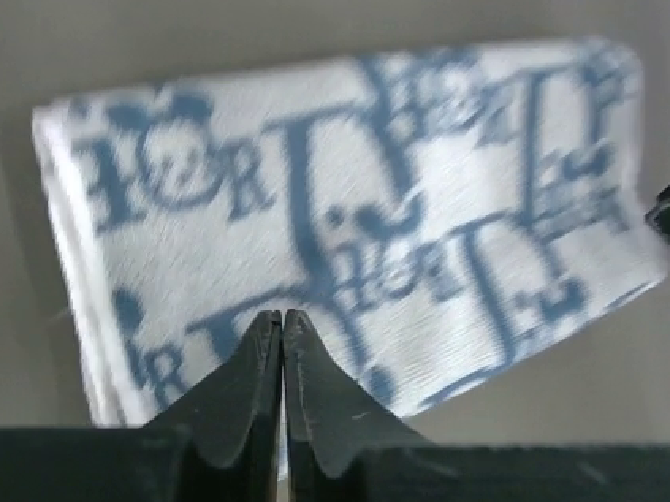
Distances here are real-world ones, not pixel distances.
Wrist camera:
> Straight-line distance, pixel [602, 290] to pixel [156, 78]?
They're about 21.8 centimetres apart.
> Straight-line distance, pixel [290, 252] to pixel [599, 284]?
They're about 16.1 centimetres apart.
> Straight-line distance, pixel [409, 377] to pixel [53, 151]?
They're about 14.3 centimetres apart.
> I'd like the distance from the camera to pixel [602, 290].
Its depth is about 29.4 centimetres.
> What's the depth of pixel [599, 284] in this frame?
It's about 29.3 centimetres away.
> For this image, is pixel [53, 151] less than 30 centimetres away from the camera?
yes
